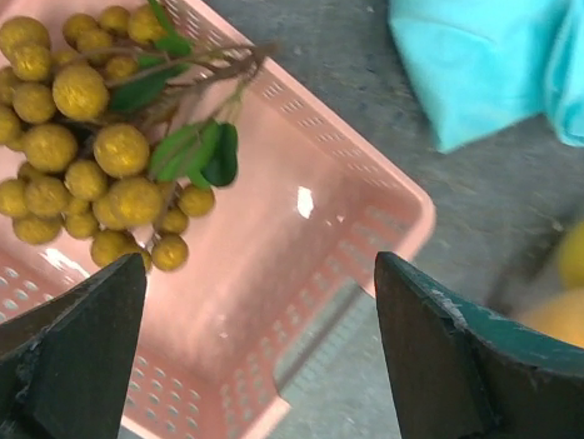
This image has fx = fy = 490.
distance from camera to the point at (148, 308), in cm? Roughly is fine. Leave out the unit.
34
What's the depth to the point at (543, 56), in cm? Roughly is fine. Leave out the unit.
32
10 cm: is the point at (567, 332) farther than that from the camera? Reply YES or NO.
YES
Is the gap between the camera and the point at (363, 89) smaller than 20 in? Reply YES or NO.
YES
